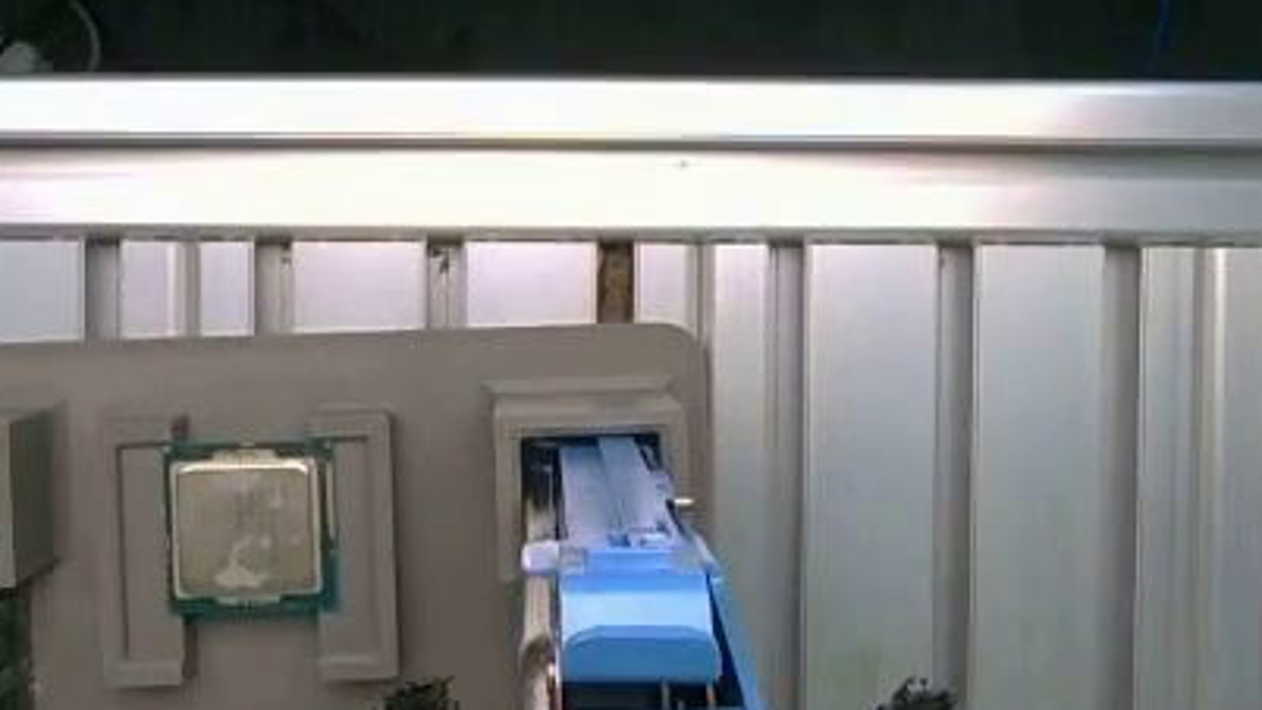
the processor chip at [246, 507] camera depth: 0.268 m
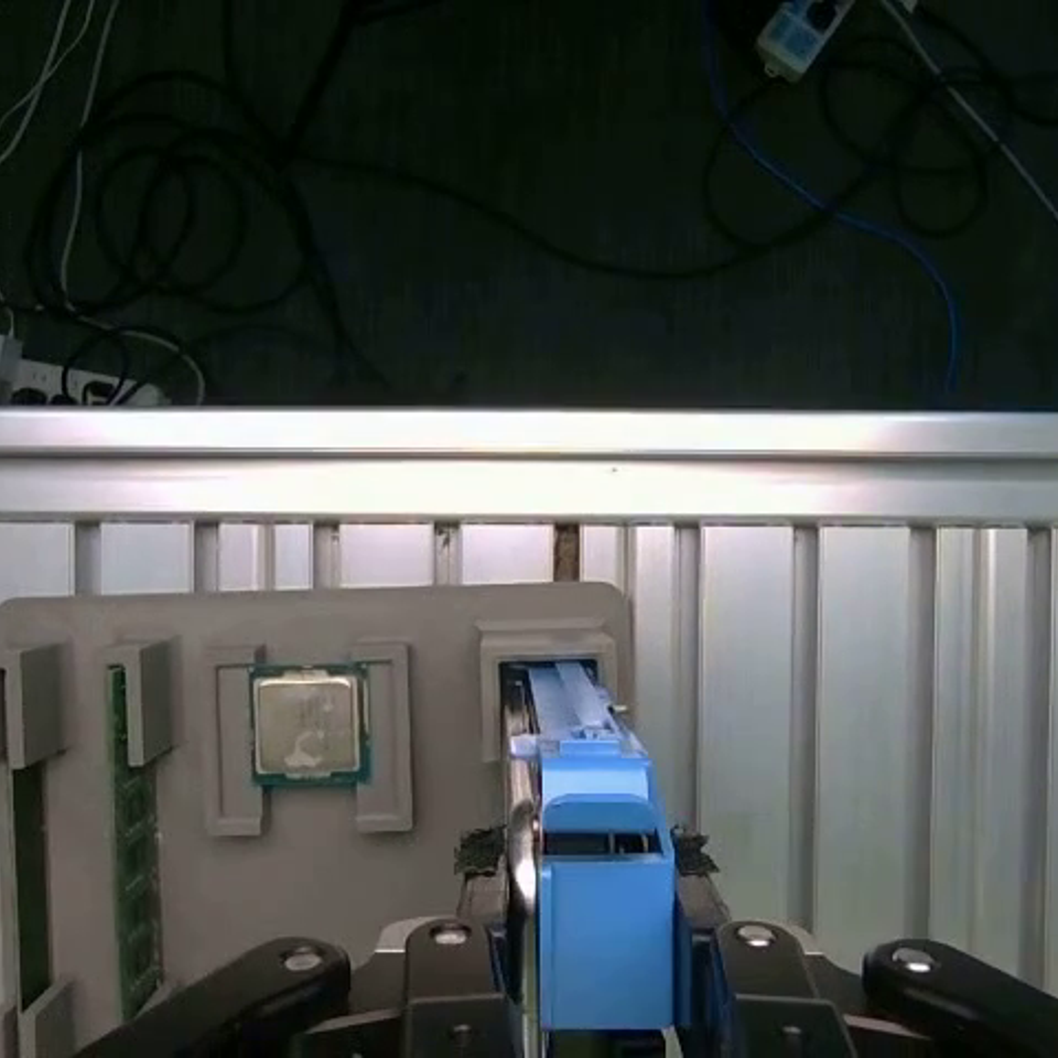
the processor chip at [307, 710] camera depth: 0.268 m
